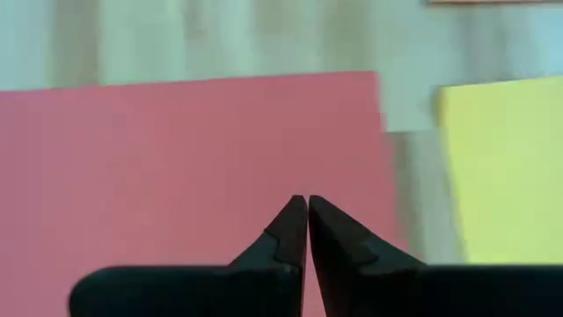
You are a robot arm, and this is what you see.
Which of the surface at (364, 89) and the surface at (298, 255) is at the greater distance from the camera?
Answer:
the surface at (364, 89)
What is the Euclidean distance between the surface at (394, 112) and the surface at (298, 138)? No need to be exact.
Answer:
about 72 mm
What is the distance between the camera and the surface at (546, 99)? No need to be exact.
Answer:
about 211 mm
